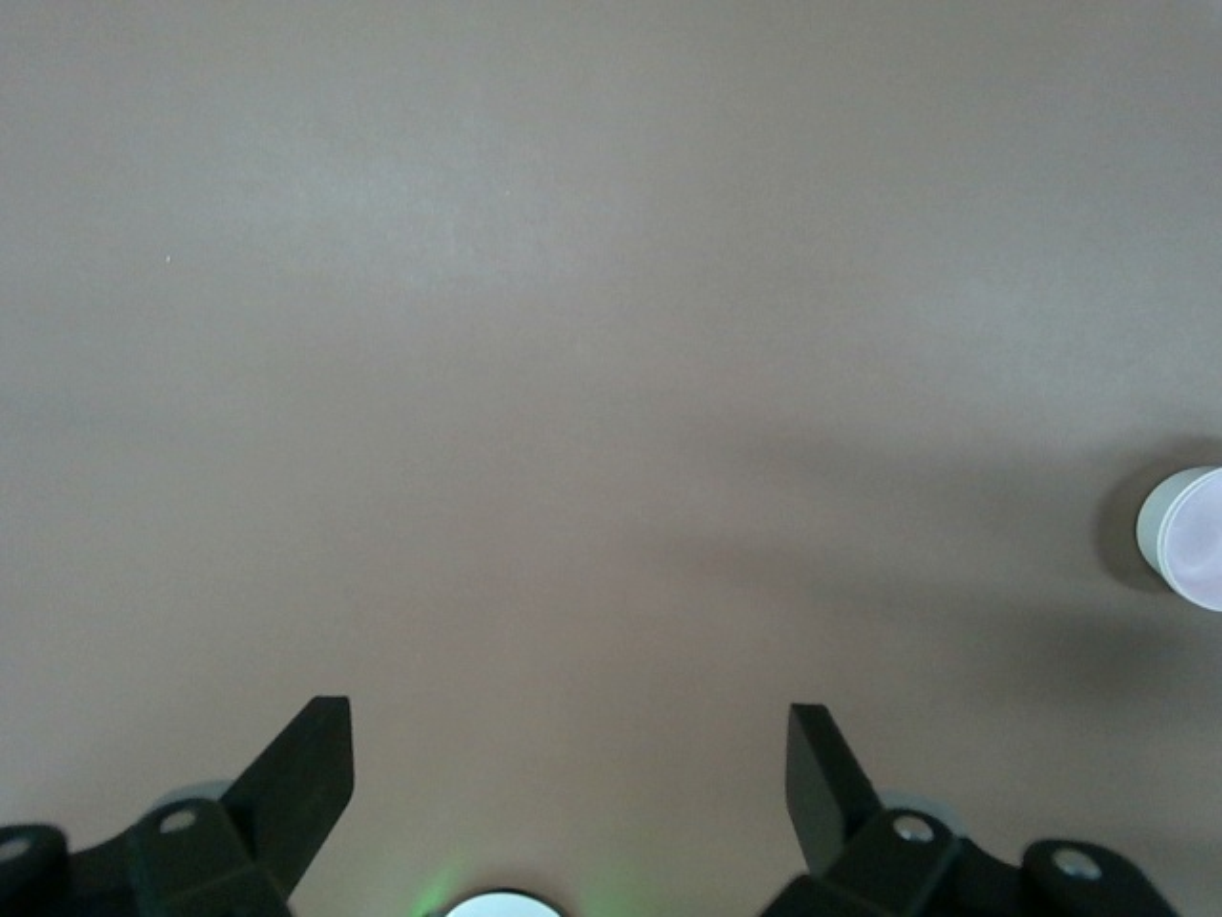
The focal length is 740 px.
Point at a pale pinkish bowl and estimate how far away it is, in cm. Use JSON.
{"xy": [1188, 535], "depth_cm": 60.2}
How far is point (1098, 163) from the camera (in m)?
0.570
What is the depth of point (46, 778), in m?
0.697
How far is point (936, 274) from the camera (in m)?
0.590
